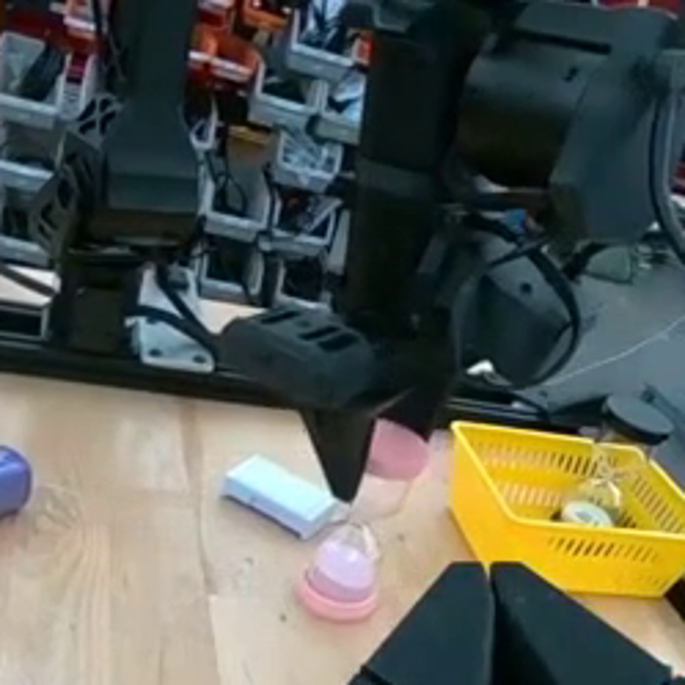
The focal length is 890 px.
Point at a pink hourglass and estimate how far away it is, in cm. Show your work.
Location: (334, 590)
Opposite edges: (324, 618), (415, 436)
Size in the image = √((415 − 324)² + (618 − 436)²) = 203 px
Physical size ≈ 10.9 cm
Distance = focal length × physical size ÷ size in the image = 890 × 10.9 ÷ 203 = 47.8 cm
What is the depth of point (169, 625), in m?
0.425
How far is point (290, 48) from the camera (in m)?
1.962
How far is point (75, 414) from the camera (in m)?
0.563
